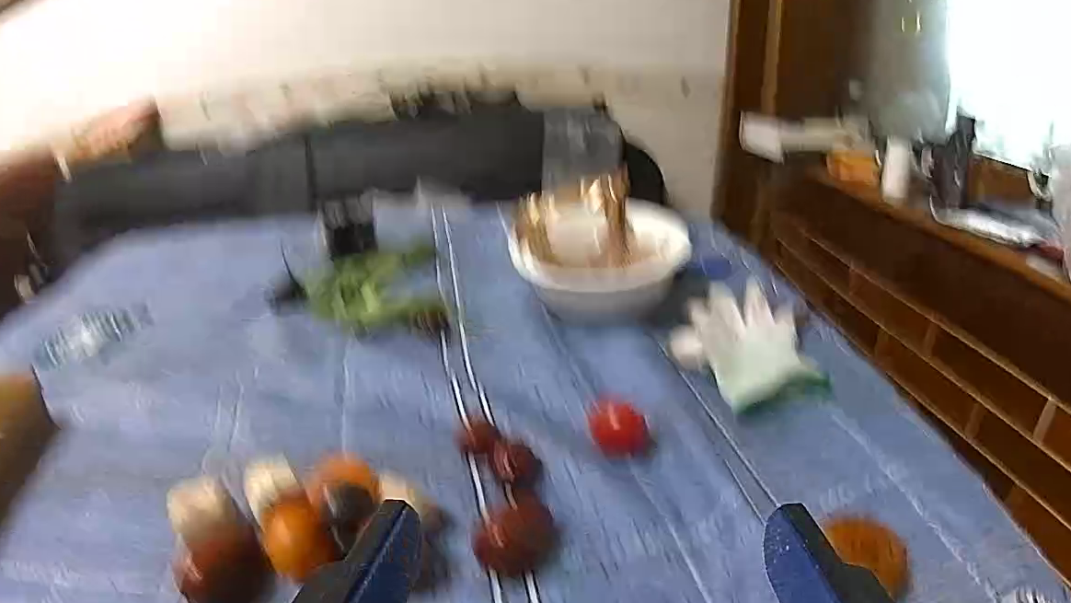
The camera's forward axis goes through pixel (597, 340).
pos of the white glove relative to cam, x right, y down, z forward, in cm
(11.8, -1.7, 40.3)

